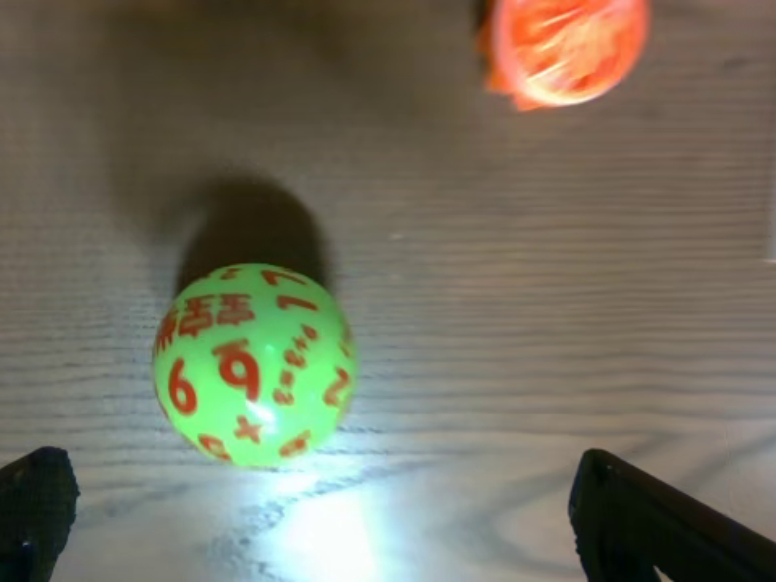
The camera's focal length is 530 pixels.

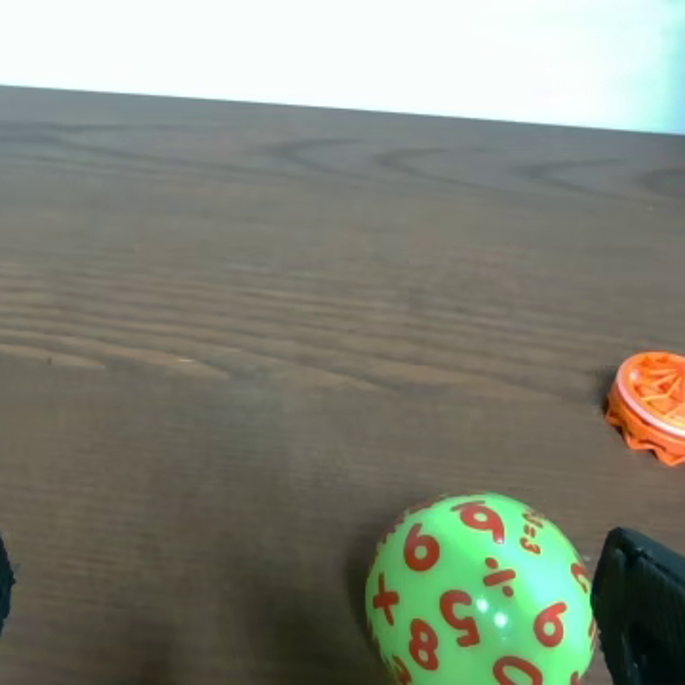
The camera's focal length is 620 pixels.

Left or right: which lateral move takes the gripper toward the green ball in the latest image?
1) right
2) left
1) right

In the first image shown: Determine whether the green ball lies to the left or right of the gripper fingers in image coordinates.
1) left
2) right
1) left

